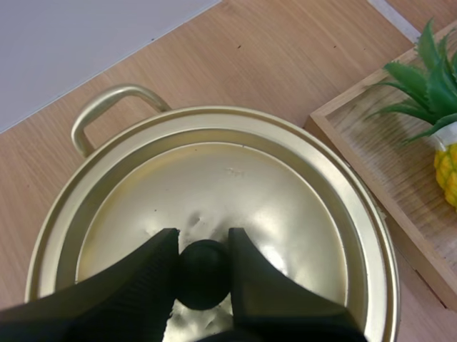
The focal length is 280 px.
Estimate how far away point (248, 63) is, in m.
0.244
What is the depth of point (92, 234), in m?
0.141
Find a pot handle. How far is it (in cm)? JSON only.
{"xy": [105, 100], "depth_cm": 14.0}
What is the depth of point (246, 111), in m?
0.150
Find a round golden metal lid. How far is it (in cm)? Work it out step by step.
Position in the image: (202, 171)
Endpoints: (60, 195), (387, 234)
Size in pixels = √((387 - 60)² + (234 - 195)²) = 329 px
True size ≈ 16.2 cm
Distance from the camera = focal length · true size / size in pixels = 280 · 16.2 / 329 = 13.8 cm
